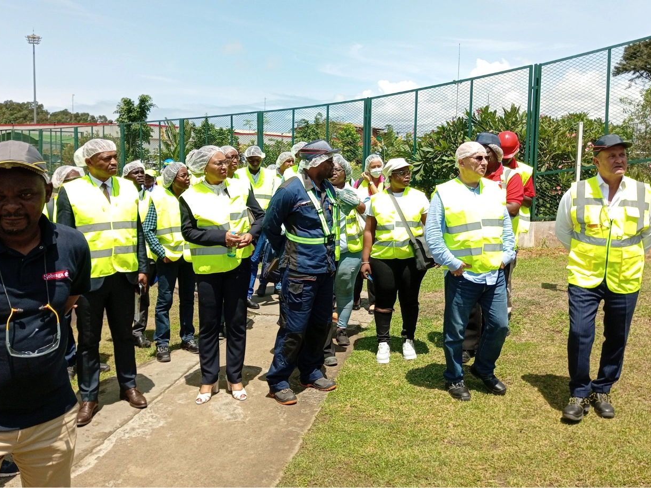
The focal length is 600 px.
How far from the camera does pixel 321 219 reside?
16.9ft

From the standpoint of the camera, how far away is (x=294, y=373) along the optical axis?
5985 millimetres

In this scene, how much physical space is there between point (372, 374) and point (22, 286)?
383 centimetres

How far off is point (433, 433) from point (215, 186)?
2.75 m

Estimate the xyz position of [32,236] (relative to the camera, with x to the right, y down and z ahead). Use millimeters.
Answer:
(-1221, -32, 2511)

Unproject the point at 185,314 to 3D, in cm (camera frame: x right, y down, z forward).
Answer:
(-155, 79, 669)

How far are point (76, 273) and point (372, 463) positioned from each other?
226 centimetres

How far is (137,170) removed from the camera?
772 centimetres

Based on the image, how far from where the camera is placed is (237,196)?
5.39m

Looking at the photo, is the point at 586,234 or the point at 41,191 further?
the point at 586,234

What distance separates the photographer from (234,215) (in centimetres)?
535

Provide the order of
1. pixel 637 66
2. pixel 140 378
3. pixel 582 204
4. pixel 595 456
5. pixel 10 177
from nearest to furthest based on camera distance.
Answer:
pixel 10 177, pixel 595 456, pixel 582 204, pixel 140 378, pixel 637 66

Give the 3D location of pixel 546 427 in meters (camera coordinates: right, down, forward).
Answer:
(1.62, 1.34, 4.36)

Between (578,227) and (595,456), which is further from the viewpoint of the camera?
(578,227)

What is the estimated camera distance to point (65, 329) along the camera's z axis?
270 cm

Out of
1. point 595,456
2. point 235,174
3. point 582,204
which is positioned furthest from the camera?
point 235,174

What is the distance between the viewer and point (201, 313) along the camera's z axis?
206 inches

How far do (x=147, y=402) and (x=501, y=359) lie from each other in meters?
3.35

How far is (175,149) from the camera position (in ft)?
65.2

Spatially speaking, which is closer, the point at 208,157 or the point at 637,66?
the point at 208,157

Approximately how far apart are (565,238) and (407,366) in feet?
6.59

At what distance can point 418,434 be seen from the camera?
14.2 ft

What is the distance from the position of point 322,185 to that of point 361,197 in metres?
1.99
